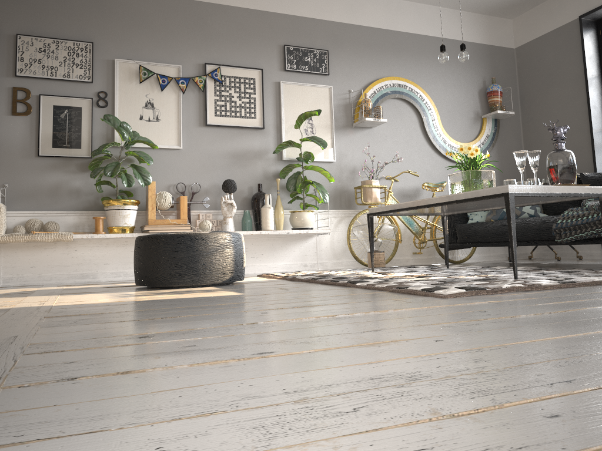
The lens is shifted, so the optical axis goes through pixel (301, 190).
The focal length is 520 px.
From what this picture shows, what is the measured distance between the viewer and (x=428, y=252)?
5.67 m

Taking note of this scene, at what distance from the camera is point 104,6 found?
15.3ft

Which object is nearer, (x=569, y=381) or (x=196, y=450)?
(x=196, y=450)

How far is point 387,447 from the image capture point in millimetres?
555

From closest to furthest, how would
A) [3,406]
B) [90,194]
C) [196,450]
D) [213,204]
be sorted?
[196,450]
[3,406]
[90,194]
[213,204]

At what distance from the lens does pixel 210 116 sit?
16.0 ft

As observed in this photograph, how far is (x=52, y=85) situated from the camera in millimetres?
4415

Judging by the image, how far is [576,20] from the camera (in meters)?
5.71

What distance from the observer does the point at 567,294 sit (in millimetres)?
2064

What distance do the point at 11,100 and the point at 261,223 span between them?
7.62ft

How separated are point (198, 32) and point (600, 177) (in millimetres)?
3763

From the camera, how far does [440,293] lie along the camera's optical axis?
2141 millimetres

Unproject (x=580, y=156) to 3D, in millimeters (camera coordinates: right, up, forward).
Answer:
(3033, 364, 5644)

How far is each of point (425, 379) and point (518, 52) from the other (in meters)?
6.49

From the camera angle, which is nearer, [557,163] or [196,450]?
[196,450]

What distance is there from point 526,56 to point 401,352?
6203 mm

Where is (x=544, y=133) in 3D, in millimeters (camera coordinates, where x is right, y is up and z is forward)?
(2849, 669, 6096)

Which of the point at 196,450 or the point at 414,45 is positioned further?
the point at 414,45

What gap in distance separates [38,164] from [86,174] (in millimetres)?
373

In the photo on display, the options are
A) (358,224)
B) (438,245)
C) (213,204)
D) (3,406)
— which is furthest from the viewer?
(438,245)

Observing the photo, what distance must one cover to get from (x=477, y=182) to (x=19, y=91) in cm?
368

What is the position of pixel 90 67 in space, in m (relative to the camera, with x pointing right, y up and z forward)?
(-1.83, 1.06, 4.53)

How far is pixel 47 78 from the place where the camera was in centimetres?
438
